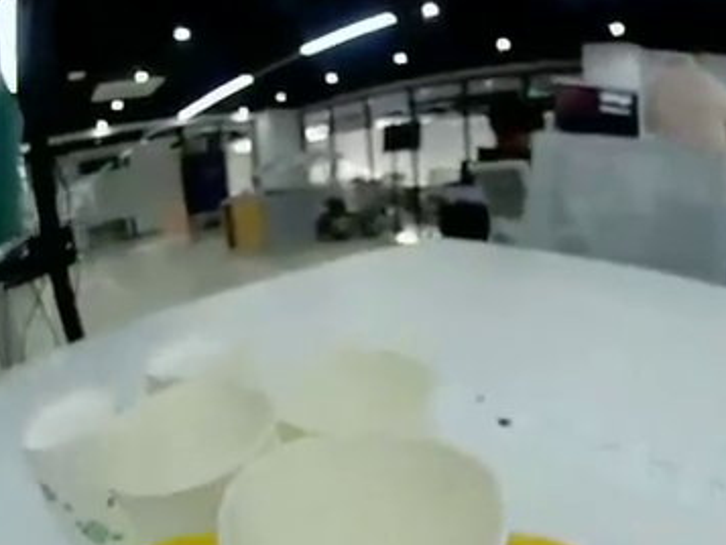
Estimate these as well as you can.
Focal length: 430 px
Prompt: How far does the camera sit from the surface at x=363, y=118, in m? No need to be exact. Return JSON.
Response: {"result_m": 5.74}

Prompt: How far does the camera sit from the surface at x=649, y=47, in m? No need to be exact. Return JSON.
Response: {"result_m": 3.51}

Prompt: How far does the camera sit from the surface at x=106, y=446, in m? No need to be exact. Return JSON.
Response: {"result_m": 0.14}

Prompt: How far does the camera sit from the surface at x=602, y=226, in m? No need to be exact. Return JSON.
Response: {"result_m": 0.77}

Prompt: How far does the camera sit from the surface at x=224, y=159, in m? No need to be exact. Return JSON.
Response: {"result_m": 5.69}

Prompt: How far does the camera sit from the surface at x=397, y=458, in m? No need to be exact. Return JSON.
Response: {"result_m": 0.10}

